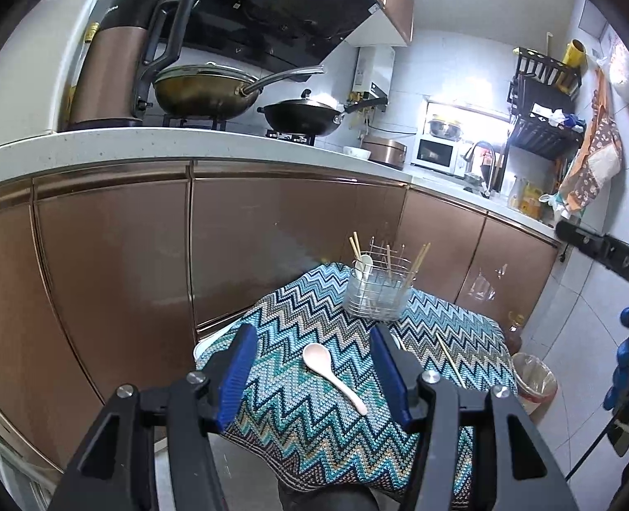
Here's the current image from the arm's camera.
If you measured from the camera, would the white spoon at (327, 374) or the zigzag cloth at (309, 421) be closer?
zigzag cloth
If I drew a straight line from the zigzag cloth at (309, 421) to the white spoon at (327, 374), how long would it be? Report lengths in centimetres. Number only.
9
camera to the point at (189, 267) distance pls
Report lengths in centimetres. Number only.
41
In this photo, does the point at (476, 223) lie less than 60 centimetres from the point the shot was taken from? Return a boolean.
false
